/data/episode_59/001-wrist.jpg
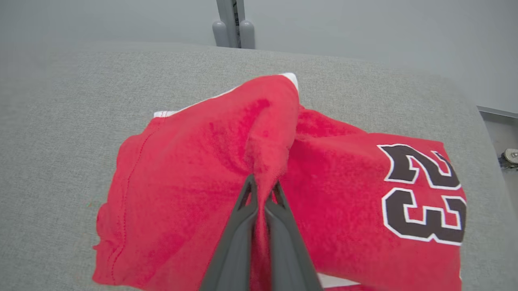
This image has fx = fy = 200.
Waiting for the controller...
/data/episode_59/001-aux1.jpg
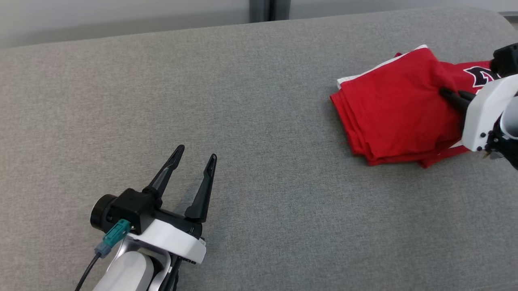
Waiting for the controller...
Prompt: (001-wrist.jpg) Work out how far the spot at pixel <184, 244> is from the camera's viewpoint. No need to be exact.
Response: It's about 0.12 m away.

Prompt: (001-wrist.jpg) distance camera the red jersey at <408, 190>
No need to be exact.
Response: That's 0.17 m.

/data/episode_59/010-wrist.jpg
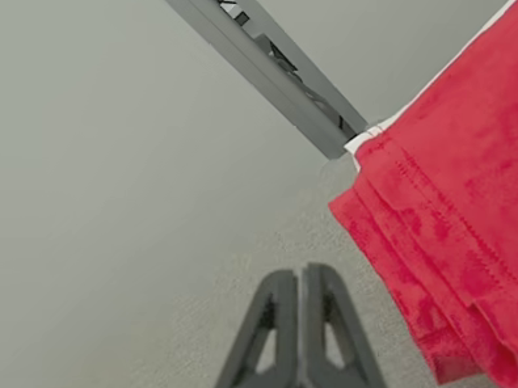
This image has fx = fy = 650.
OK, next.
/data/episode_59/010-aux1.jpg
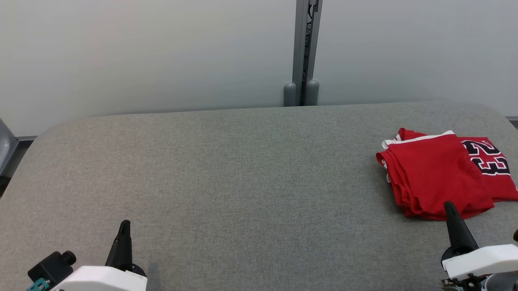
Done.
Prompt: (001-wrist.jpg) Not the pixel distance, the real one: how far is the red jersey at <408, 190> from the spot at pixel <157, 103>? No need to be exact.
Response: Best guess: 0.28 m.

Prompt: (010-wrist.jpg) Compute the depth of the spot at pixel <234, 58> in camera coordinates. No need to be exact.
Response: 0.73 m or so.

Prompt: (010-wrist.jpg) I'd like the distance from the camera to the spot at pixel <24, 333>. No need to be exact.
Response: The depth is 0.92 m.

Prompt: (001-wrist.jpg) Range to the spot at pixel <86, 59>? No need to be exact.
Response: It's 0.29 m away.

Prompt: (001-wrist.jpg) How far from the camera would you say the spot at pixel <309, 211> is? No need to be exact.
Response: Somewhere near 0.16 m.

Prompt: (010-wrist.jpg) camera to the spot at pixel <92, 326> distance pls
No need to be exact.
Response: It's roughly 0.91 m from the lens.

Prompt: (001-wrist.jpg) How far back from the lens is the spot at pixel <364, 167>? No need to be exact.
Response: Maybe 0.17 m.

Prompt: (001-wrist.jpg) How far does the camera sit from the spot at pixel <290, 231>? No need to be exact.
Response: The depth is 0.07 m.

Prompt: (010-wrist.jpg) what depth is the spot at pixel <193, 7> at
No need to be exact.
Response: Roughly 0.71 m from the viewpoint.

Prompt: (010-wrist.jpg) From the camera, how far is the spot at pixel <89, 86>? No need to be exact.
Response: About 0.75 m.

